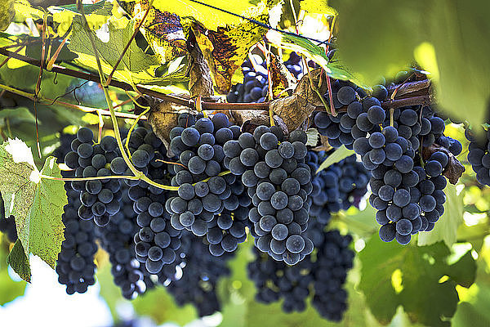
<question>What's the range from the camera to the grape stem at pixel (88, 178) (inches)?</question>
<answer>26.6</answer>
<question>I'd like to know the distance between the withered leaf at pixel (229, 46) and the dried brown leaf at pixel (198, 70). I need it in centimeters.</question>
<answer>4.2</answer>
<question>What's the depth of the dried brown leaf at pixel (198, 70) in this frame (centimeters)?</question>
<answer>70.6</answer>
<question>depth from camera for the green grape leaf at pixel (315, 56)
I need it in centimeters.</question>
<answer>62.7</answer>
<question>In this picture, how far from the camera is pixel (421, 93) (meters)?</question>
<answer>0.643</answer>
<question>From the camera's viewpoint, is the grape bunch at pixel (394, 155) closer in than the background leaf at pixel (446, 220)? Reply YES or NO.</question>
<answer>YES</answer>
